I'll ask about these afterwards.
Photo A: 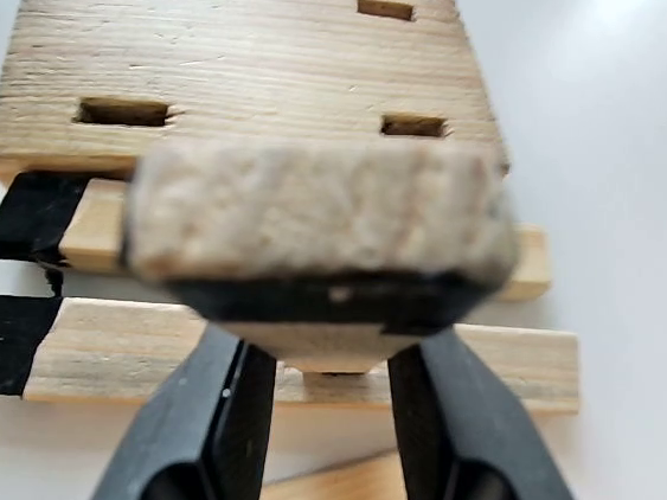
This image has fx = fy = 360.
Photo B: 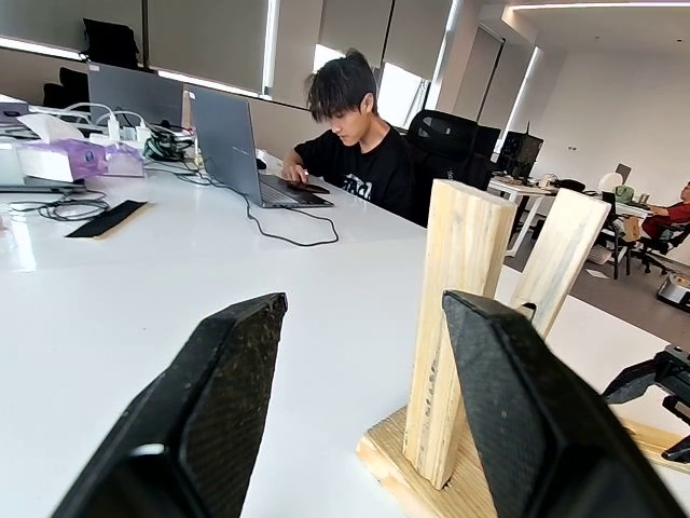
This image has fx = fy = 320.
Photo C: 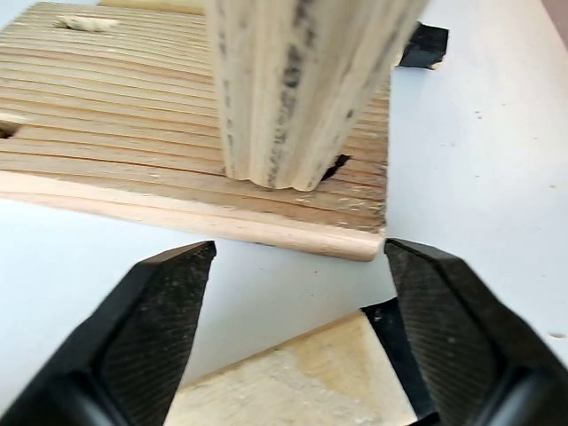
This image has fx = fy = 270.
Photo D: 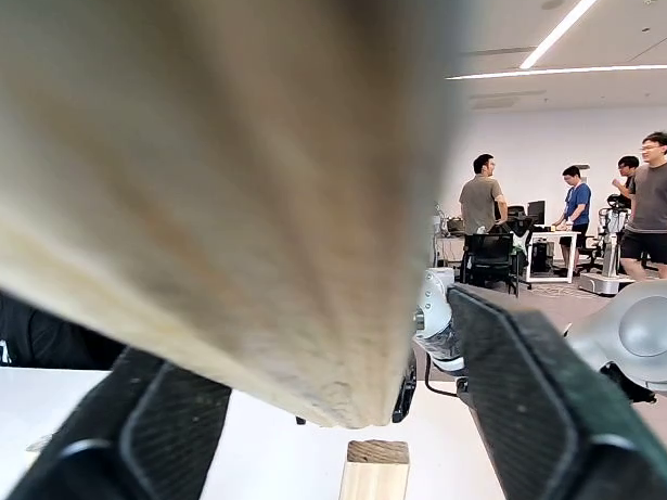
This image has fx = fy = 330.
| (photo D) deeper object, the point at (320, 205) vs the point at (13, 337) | The point at (13, 337) |
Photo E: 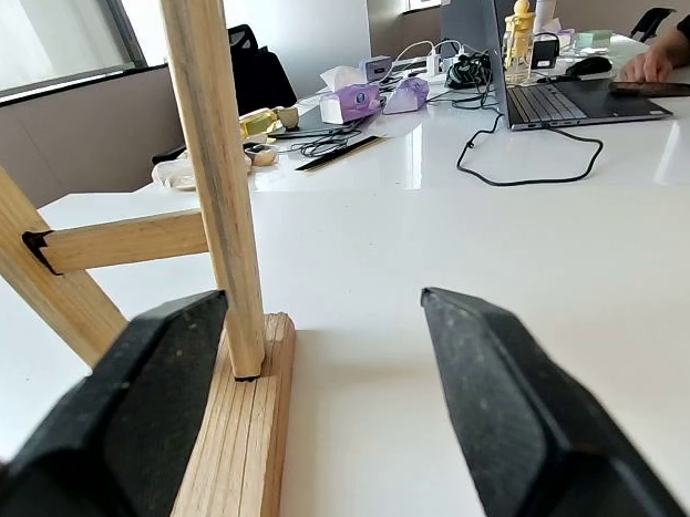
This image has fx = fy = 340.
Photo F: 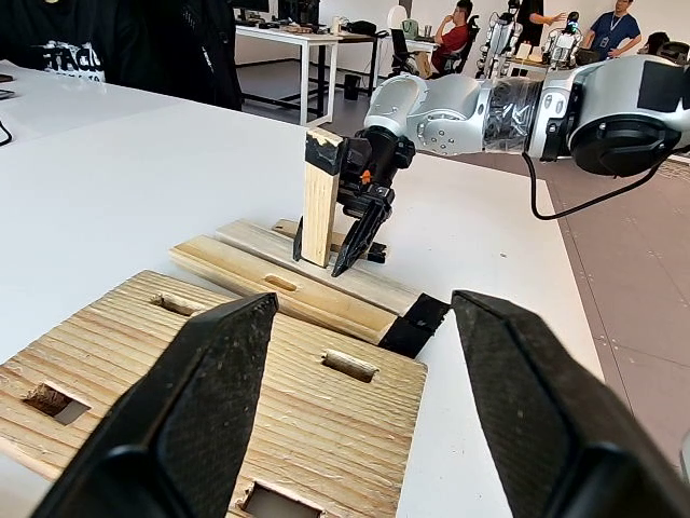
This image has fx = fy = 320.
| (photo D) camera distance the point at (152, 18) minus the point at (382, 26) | -2 cm |
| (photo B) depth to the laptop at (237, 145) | 77 cm |
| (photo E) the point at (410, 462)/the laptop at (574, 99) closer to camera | The point at (410, 462) |
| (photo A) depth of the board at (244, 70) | 16 cm |
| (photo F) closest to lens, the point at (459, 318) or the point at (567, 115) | The point at (459, 318) |
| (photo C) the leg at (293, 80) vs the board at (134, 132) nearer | The leg |
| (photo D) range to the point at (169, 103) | 4 cm |
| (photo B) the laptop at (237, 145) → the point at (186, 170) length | 35 cm |
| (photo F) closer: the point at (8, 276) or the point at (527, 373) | The point at (527, 373) |
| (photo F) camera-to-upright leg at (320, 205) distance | 27 cm |
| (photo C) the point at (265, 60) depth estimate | 7 cm |
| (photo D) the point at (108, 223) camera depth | 4 cm |
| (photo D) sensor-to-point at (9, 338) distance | 77 cm |
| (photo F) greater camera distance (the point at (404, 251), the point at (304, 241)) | The point at (404, 251) |
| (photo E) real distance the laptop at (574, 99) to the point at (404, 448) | 78 cm |
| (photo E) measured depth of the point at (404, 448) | 19 cm |
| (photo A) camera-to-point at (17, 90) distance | 14 cm |
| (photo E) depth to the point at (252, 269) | 18 cm |
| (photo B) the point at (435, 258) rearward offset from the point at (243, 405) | 10 cm |
